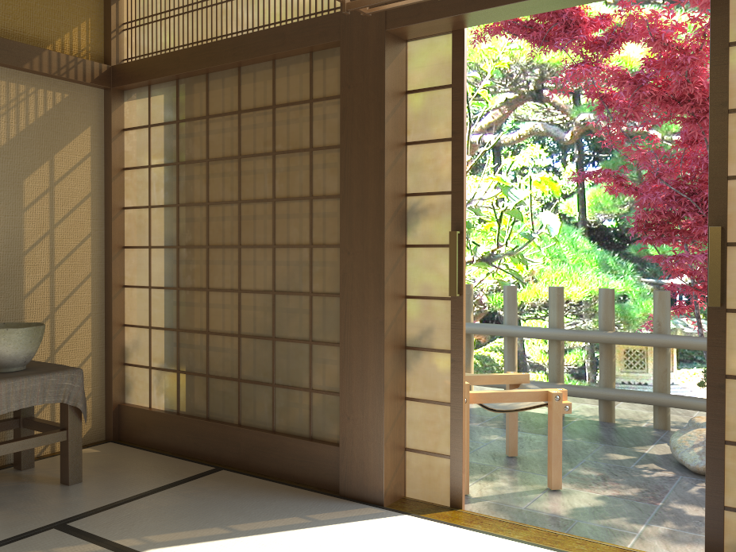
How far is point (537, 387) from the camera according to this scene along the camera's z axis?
4273mm

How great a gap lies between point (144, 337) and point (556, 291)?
318 centimetres

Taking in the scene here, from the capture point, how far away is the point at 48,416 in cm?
418

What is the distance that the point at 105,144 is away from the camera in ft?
14.6

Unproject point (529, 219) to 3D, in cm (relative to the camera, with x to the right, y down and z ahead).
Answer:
(206, -72, 903)

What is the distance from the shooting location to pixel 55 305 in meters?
4.20

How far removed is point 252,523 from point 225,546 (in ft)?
0.84

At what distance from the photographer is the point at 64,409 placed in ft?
11.8

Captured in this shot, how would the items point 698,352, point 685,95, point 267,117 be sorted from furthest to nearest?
point 698,352 > point 685,95 > point 267,117

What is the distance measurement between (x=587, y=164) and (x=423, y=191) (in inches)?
238

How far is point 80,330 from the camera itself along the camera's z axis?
14.2ft

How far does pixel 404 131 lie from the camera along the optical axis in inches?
134

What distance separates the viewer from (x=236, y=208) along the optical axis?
3.94m

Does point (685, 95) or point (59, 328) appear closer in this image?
point (59, 328)

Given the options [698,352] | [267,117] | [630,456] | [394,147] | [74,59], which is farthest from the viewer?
[698,352]

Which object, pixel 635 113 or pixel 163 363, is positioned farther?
pixel 635 113

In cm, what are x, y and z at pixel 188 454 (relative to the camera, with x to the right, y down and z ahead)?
(-105, 105, 413)

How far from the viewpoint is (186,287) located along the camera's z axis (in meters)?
4.18

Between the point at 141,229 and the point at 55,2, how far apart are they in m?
1.43

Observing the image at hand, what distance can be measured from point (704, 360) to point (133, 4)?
7.26 m

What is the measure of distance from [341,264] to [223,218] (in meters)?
0.94

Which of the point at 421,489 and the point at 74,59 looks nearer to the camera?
the point at 421,489

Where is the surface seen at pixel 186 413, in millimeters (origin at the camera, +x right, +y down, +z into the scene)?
(-1080, 819, 4205)
